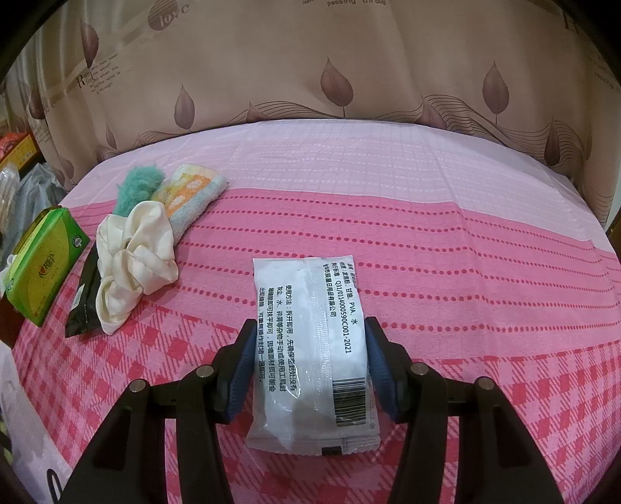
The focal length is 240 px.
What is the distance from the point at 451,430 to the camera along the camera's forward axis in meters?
0.079

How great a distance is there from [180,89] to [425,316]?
1.642 ft

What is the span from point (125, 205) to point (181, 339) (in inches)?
5.03

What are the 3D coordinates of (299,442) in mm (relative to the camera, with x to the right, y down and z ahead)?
(-5, 76, 81)

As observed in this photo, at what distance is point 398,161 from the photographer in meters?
0.233

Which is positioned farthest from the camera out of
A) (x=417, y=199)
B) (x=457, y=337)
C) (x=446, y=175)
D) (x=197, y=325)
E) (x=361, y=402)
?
(x=446, y=175)

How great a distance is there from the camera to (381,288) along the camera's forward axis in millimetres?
138

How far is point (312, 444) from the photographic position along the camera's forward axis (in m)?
0.080

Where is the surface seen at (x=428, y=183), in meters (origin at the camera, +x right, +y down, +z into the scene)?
(0.116, -0.078, 0.205)

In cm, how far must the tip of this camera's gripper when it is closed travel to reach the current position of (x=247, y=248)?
7.7

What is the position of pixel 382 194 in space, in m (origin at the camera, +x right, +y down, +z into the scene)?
(0.063, -0.059, 0.196)

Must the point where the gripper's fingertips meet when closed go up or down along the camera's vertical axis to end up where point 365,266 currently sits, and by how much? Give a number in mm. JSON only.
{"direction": "up", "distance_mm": 34}

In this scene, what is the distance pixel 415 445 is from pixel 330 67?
0.389m

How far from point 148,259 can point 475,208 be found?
0.265m

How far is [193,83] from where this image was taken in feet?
0.979

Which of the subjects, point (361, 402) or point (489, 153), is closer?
point (361, 402)

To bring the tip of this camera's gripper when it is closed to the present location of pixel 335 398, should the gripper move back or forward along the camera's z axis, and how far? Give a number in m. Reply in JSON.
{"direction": "back", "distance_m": 0.040}

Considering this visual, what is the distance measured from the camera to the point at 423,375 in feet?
0.229

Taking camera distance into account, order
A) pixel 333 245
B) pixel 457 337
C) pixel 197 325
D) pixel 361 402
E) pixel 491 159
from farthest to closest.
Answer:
1. pixel 491 159
2. pixel 333 245
3. pixel 197 325
4. pixel 457 337
5. pixel 361 402

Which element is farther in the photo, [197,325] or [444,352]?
[197,325]

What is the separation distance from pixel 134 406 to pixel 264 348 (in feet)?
0.209

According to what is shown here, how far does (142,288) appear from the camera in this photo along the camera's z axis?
0.130m

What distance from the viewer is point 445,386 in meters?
0.063

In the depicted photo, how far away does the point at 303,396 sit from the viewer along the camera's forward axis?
3.54 inches

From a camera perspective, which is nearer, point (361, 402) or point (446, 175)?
point (361, 402)

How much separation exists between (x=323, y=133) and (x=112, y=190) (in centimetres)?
35.9

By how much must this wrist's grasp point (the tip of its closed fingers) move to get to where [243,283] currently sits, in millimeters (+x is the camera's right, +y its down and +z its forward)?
(-44, -23, 20)
